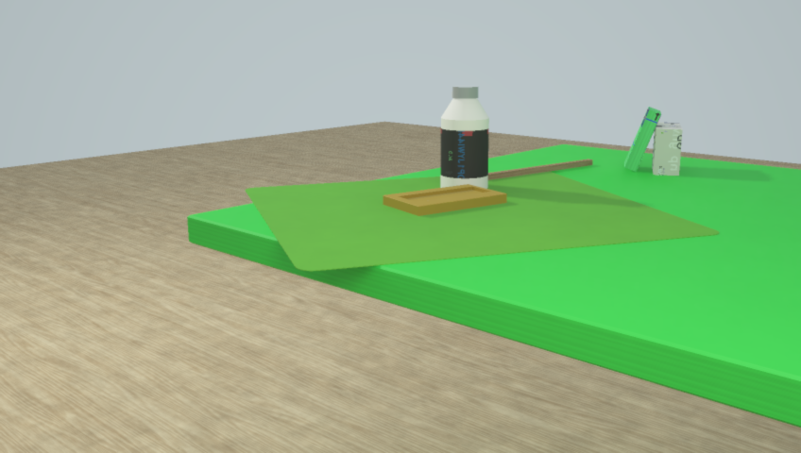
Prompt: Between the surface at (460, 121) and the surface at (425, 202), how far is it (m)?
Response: 0.135 metres.

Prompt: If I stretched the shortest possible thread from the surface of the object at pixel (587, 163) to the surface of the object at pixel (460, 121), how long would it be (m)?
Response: 0.022 metres.

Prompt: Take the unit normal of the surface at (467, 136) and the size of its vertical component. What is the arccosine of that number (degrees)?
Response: 90 degrees.

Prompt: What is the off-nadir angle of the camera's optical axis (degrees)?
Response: 76 degrees.

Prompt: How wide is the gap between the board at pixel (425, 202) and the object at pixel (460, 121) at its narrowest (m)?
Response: 0.006 metres.

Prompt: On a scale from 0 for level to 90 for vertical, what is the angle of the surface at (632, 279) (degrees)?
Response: 0 degrees.

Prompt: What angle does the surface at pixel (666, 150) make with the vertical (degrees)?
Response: 0 degrees.

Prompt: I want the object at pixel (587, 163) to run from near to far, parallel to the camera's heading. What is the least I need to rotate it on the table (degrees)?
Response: 55 degrees.

